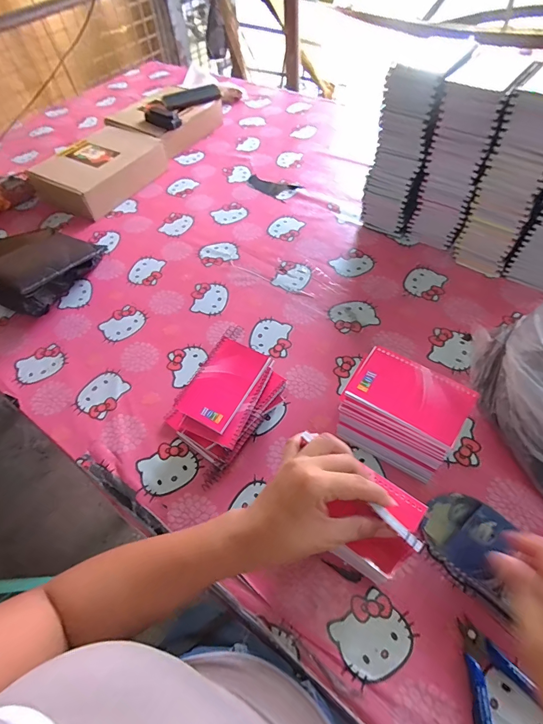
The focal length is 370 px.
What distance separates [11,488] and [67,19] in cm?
159.8

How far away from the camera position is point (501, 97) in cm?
51.8

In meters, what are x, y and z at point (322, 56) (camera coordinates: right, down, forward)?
(0.215, -1.288, 1.578)

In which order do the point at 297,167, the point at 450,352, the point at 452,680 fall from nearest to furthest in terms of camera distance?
the point at 452,680 → the point at 450,352 → the point at 297,167

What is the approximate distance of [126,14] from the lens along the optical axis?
4.420ft

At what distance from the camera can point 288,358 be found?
2.064ft

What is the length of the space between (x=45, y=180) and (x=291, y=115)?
72.0 cm

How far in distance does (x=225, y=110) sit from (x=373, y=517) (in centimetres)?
128.4

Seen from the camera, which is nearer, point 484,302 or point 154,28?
point 484,302

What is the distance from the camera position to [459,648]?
1.292 ft

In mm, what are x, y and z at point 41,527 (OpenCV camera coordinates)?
(-848, 611, 1378)

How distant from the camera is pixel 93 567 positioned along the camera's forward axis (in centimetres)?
32.5

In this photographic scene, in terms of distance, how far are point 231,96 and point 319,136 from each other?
14.81 inches

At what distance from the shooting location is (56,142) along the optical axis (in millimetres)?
1154

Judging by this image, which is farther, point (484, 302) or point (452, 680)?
point (484, 302)

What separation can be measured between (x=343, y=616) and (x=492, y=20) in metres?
1.81

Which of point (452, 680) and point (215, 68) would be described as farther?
point (215, 68)

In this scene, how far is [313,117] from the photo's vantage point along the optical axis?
112.1 centimetres

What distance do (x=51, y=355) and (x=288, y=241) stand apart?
0.51 m

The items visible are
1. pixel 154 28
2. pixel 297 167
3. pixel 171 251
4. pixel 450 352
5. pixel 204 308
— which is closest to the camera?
pixel 450 352

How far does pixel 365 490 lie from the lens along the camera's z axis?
30.1 centimetres

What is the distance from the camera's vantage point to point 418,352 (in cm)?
61.3

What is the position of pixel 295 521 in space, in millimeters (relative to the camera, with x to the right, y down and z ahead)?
(18, 124, 290)
